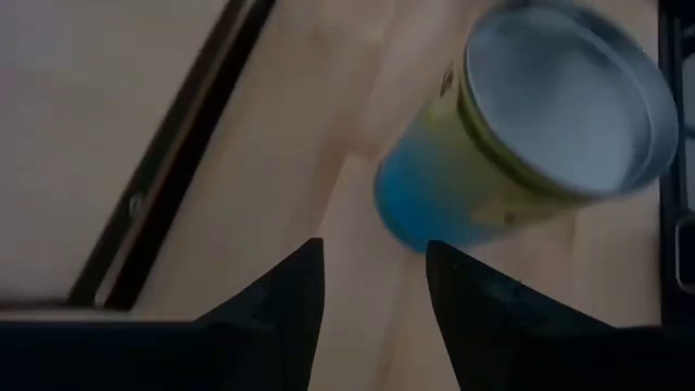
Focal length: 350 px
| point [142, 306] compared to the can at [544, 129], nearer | the can at [544, 129] |
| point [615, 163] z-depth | 0.099 meters |
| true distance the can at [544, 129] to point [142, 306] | 0.164 meters |
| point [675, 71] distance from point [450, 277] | 0.306 meters |
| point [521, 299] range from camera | 0.068 meters |
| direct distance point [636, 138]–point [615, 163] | 0.014 meters |
